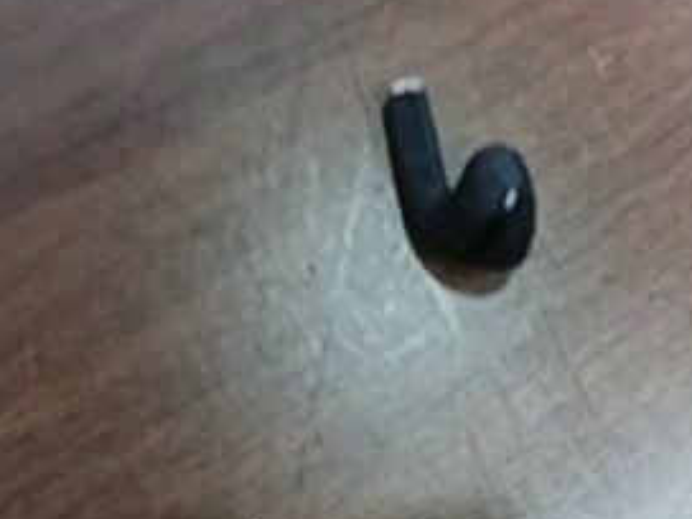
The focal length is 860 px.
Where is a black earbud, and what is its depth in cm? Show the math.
Pixel: (464, 194)
Edges: (396, 188), (526, 164)
Size in the image = √((526 − 396)² + (188 − 164)²) = 132 px
Actual size ≈ 1.9 cm
Distance from the camera = focal length × actual size ÷ size in the image = 860 × 1.9 ÷ 132 = 12.4 cm
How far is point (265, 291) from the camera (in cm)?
11.5
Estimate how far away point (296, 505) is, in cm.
10.5
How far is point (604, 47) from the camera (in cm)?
14.0
